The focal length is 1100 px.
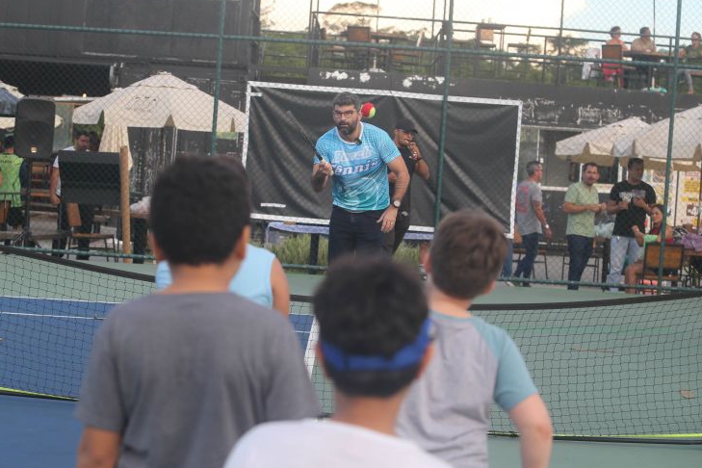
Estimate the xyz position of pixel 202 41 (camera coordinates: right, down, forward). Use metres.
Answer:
(-3.01, -3.90, 22.36)

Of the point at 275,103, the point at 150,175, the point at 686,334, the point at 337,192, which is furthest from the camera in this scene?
the point at 150,175

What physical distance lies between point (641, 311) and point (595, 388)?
471 cm

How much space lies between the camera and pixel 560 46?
2075 cm

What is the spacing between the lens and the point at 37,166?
852 inches

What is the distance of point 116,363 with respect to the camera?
7.42 feet

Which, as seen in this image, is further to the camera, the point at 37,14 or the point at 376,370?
the point at 37,14

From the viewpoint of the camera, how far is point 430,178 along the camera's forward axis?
12920mm

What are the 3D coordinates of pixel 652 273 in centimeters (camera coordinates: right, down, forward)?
(352, 46, 1289)

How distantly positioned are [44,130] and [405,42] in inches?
423

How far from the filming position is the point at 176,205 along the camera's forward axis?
90.4 inches

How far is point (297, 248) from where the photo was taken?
14.6 metres

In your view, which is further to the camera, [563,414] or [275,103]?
[275,103]

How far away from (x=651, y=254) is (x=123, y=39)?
13.3 meters

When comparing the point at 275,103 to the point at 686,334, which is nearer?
the point at 686,334

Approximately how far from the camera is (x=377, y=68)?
2181 centimetres

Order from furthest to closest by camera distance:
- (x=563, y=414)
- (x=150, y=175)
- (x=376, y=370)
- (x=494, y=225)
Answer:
(x=150, y=175) > (x=563, y=414) > (x=494, y=225) > (x=376, y=370)

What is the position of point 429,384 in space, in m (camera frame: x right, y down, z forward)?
(0.18, 0.35, 2.58)

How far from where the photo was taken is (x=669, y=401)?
706 cm

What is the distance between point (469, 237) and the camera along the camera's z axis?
8.68 feet

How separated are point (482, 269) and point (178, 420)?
832mm

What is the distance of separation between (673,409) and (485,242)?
182 inches

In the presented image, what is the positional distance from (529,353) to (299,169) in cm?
503
